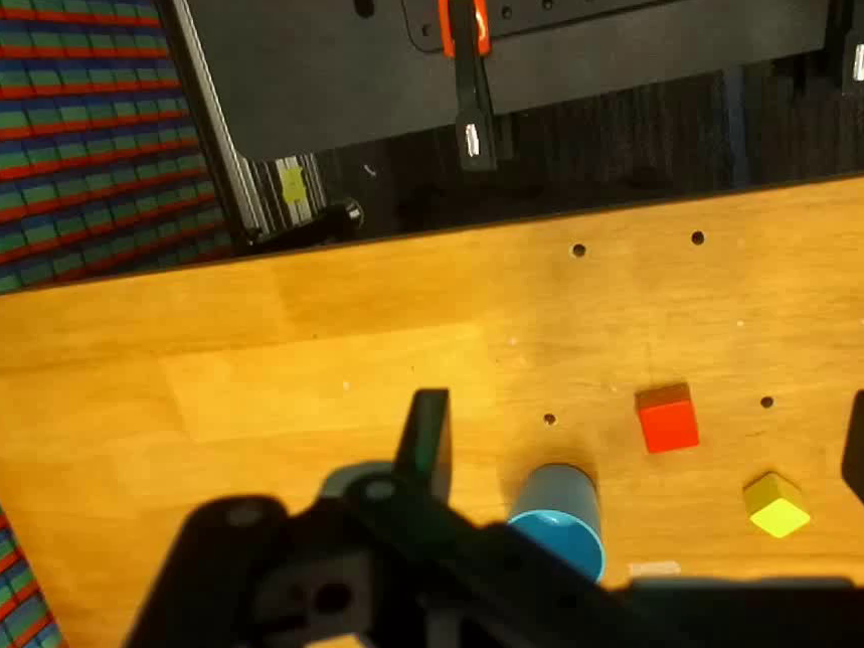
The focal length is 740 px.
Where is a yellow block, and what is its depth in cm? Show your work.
Position in the image: (778, 506)
Opposite edges: (759, 476), (788, 534)
Size in pixels = √((788 - 759)² + (534 - 476)²) = 65 px
Real size ≈ 4.6 cm
Depth = focal length × real size / size in pixels = 740 × 4.6 / 65 = 52.4 cm
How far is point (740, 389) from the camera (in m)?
0.531
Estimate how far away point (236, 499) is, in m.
0.106
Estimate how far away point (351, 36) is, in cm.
49.0
